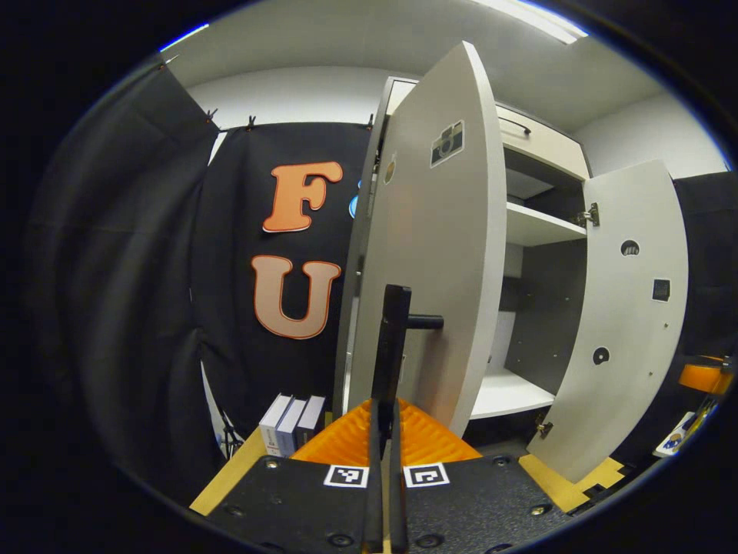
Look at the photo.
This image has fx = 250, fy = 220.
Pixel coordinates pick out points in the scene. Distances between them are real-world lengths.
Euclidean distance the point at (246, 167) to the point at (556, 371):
130 centimeters
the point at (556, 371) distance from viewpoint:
43 centimeters
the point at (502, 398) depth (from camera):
44 centimeters
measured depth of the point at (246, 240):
83 centimeters
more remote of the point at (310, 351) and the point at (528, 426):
the point at (310, 351)
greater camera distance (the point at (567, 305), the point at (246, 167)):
the point at (246, 167)
